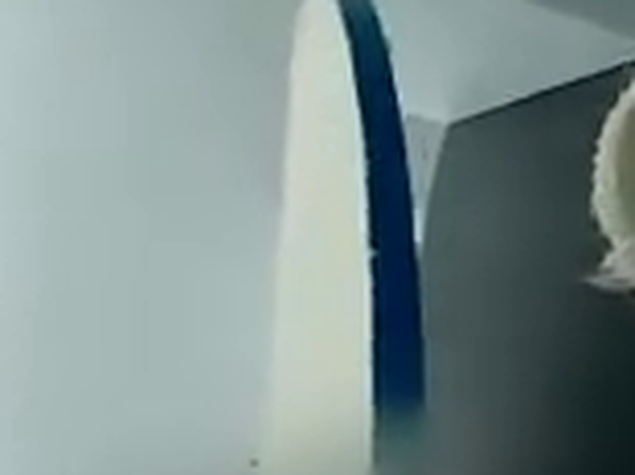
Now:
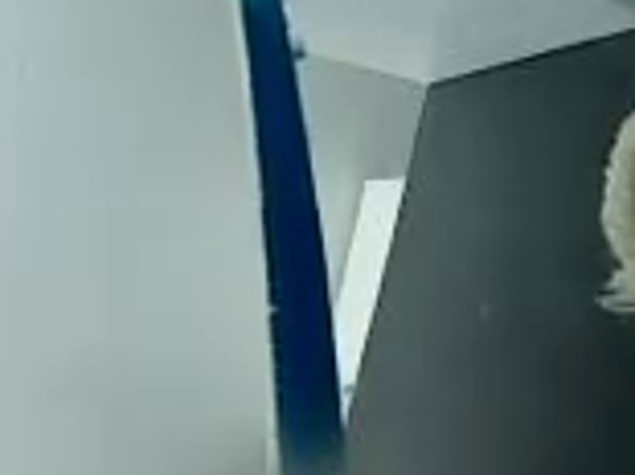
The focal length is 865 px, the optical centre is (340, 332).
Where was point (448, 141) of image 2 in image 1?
[467, 174]
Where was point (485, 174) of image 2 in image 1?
[502, 207]
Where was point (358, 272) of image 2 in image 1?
hidden
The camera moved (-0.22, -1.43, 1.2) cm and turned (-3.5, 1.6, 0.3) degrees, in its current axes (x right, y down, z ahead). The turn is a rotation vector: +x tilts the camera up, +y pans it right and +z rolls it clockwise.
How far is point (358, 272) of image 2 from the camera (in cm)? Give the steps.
Same point in image 1: hidden, so can't triangulate
Depth by eye ~ 144.6 cm
